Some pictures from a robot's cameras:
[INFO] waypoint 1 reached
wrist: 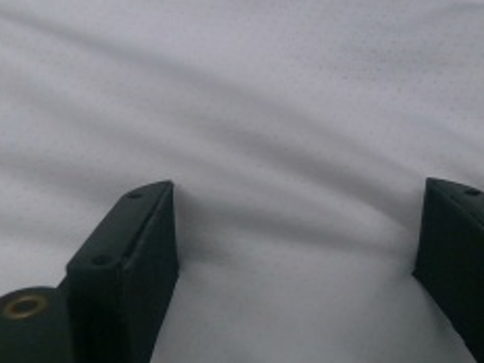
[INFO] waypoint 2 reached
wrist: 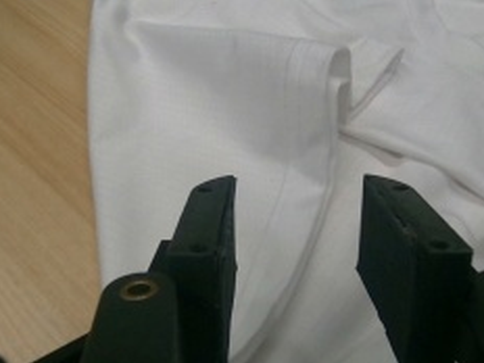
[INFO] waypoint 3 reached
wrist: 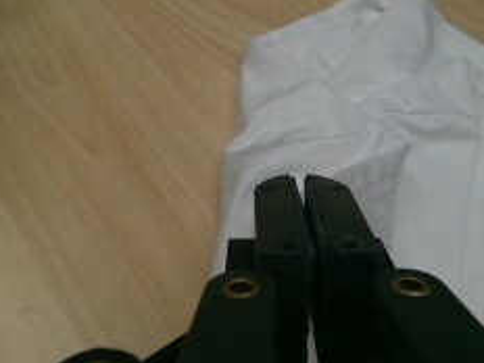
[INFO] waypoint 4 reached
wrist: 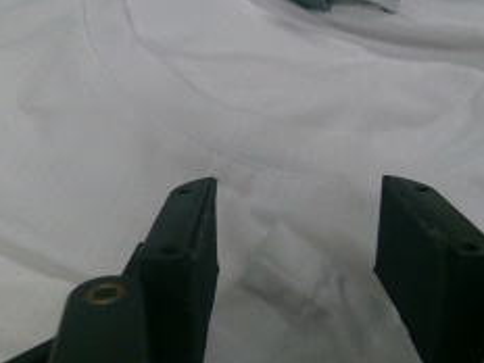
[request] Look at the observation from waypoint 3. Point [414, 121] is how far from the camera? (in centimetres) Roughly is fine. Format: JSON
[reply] {"estimate_cm": 21}
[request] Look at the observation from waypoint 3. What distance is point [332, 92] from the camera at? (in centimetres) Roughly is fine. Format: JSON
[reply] {"estimate_cm": 21}
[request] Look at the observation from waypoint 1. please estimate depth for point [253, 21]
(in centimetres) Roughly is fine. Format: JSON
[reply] {"estimate_cm": 14}
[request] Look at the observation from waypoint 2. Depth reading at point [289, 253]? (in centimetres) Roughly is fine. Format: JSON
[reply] {"estimate_cm": 16}
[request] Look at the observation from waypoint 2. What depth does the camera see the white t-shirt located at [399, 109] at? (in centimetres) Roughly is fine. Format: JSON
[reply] {"estimate_cm": 19}
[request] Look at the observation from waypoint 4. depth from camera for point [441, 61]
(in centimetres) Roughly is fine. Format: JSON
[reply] {"estimate_cm": 15}
